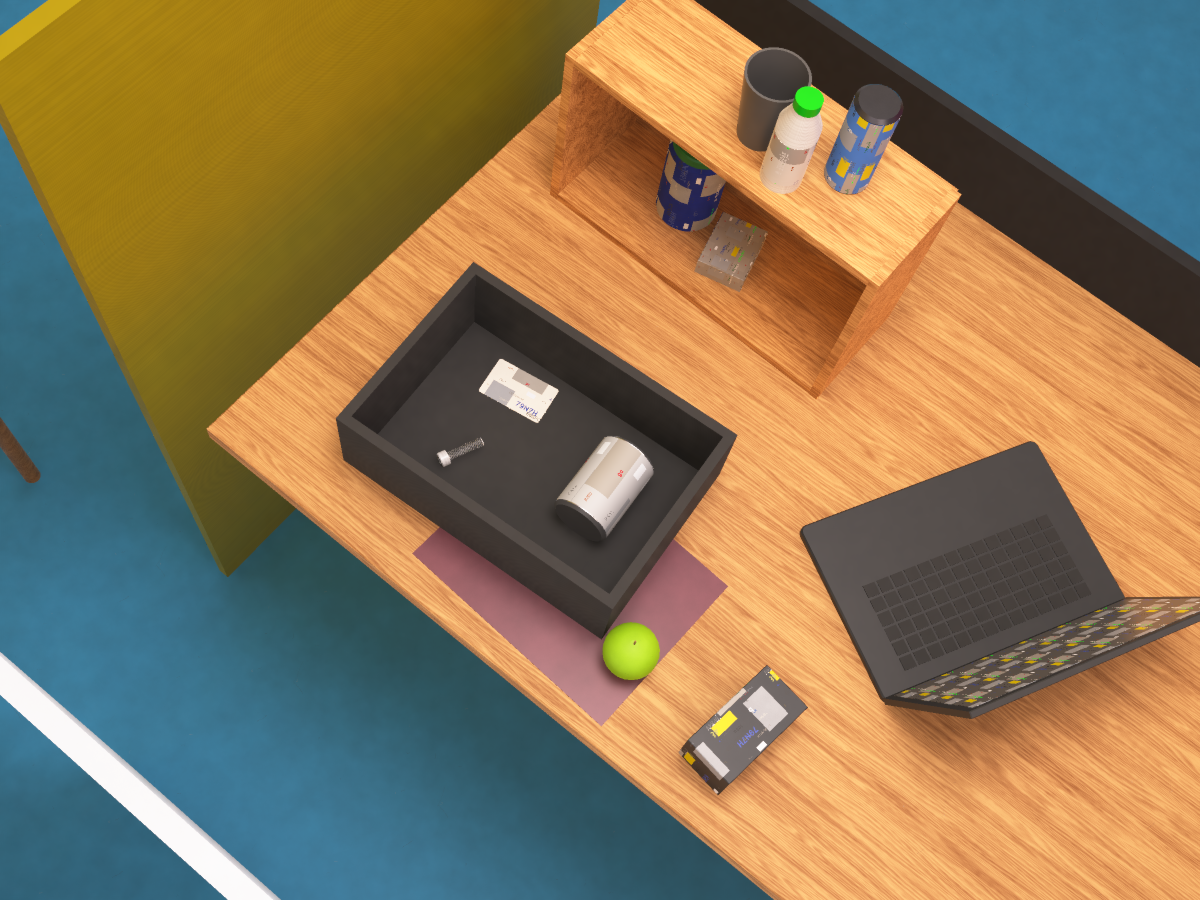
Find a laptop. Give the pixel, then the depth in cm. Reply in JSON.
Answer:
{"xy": [979, 588], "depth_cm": 164.4}

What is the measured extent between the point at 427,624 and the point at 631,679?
89.0 cm

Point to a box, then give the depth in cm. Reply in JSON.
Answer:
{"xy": [731, 251], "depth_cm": 176.7}

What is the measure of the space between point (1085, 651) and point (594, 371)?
63.8cm

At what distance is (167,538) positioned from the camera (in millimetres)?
2378

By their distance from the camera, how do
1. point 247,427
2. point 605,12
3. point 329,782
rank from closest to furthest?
point 247,427, point 329,782, point 605,12

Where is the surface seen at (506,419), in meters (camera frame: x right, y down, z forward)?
(-0.116, -0.038, 1.681)

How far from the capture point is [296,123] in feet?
5.245

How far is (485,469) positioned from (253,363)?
45.7cm

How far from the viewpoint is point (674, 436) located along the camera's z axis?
5.398 ft

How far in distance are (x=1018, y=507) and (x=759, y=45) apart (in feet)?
2.435

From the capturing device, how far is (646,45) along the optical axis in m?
1.584

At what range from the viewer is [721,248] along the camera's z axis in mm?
1767

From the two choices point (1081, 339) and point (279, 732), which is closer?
point (1081, 339)

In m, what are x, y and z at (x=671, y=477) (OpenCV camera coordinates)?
(0.088, 0.034, 1.672)

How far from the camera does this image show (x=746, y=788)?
153.1cm

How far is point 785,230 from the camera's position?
1817mm

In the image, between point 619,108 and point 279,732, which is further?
point 279,732

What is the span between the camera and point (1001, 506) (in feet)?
5.548
